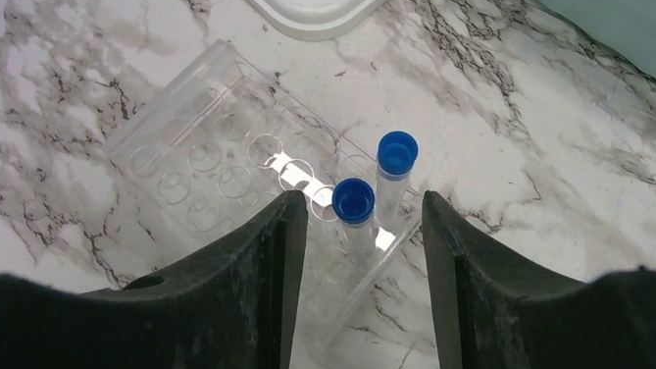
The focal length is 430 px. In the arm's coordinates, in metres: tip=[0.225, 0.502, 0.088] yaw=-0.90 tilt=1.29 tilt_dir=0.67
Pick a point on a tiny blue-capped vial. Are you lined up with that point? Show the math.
Tiny blue-capped vial: at (397, 144)
Where the gripper would land, going straight down: (363, 201)
Gap right in the picture ~ 0.011 m
Gap up in the picture ~ 0.013 m
Picture right, in the arm's axes = (cos(yaw), sin(yaw)) = (cos(-0.90), sin(-0.90)) = (0.622, -0.783)
Picture up, in the arm's axes = (-sin(yaw), cos(yaw)) = (0.783, 0.622)
Move = gap right * picture right + gap up * picture up = 0.011 * (0.622, -0.783) + 0.013 * (0.783, 0.622) = (0.017, -0.001) m
New position = tip + move = (0.225, 0.502) + (0.017, -0.001) = (0.242, 0.501) m
Length of the move = sqrt(0.017**2 + (-0.001)**2) = 0.017 m
Lined up (within 0.02 m)? 0.017 < 0.02, so yes
